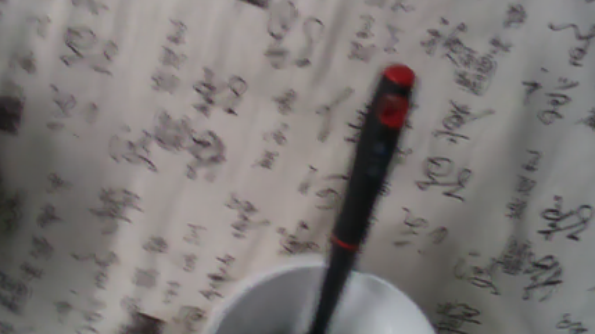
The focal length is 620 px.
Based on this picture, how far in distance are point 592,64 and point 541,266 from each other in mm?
170

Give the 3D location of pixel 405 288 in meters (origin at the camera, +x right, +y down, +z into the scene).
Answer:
(0.092, 0.105, 0.543)

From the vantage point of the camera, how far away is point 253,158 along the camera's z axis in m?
0.519

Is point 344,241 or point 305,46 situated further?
point 305,46

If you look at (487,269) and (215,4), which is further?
(487,269)

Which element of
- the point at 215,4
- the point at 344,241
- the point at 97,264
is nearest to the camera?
the point at 344,241

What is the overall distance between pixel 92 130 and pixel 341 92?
0.682ft

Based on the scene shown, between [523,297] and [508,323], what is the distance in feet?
0.087

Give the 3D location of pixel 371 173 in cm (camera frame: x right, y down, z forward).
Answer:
(4.3, 0.4, 37.3)

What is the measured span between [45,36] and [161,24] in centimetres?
9.5

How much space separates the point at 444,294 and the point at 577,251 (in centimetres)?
11.5

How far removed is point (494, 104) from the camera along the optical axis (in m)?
0.518

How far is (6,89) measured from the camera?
501 mm

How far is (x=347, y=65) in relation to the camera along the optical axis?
1.668 ft

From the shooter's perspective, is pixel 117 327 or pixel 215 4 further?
pixel 117 327

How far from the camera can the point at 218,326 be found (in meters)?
0.465

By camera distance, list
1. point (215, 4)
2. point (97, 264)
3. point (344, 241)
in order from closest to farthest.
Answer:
point (344, 241) → point (215, 4) → point (97, 264)

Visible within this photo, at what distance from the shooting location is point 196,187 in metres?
0.522

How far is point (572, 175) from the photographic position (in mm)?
531

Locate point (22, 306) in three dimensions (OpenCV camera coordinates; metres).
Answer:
(-0.241, 0.123, 0.535)

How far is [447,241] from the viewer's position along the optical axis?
536 millimetres

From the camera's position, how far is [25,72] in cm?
49.9

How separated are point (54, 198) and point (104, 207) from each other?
1.68 inches
